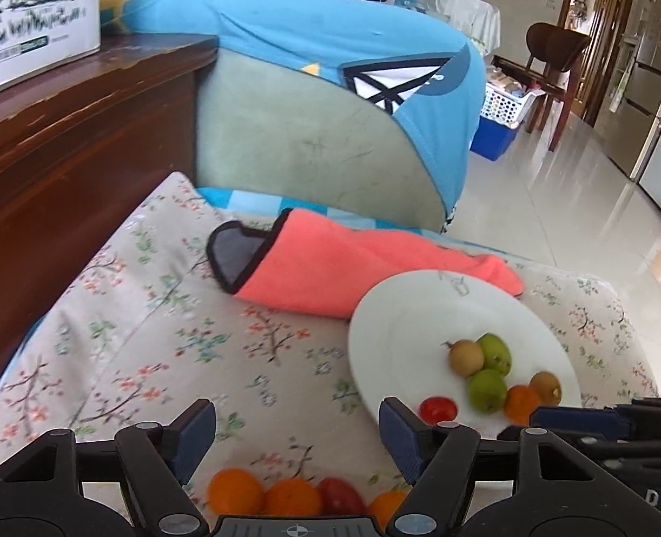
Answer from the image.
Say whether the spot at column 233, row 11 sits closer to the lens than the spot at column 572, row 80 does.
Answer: Yes.
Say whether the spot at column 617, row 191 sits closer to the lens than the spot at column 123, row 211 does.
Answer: No.
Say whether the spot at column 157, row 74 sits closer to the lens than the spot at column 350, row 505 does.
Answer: No.
